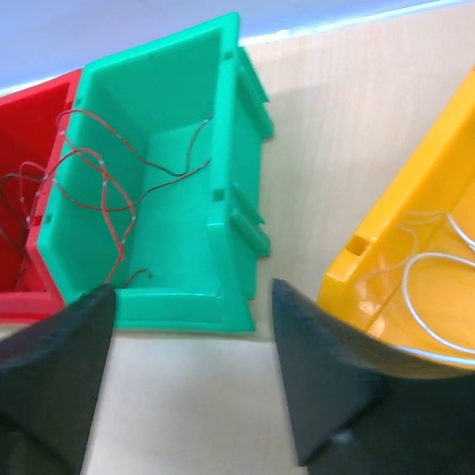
After going 3 cm forward, am I still short of the yellow bin @ (463, 173)? Reply YES or NO. Answer: YES
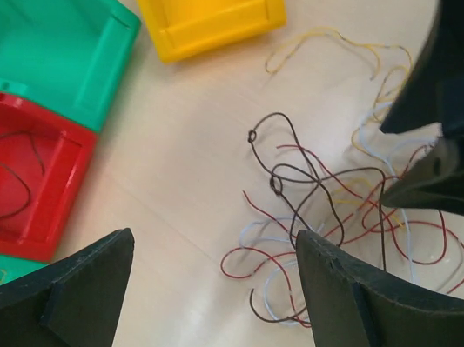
After going 10 cm forward, am I still short of the yellow bin @ (238, 7)? Reply YES or NO. Answer: YES
